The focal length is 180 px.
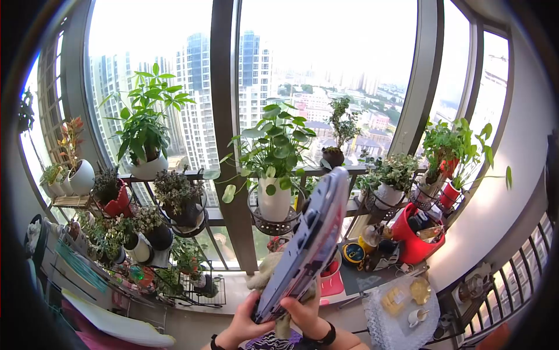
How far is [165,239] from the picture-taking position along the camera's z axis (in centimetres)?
65.9

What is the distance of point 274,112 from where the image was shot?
406 mm

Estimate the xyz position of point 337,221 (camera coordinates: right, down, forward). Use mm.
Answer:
(54, 48, 178)

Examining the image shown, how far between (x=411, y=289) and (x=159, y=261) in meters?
1.44

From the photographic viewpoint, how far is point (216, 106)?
51.9 centimetres

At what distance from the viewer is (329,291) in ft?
3.12

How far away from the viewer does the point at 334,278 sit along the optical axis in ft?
3.15

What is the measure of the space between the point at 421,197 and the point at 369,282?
4.553ft

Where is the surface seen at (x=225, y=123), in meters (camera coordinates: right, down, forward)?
(-0.201, -0.175, 0.559)

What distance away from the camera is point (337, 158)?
2.346 feet

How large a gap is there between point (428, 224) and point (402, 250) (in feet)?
0.81

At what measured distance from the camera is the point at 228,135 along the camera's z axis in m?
0.59

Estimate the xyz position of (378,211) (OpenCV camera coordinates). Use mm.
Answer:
(465, 179, 803)

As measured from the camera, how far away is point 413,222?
0.88m

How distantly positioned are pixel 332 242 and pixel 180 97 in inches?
25.56

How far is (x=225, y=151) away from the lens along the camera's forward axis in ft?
2.01
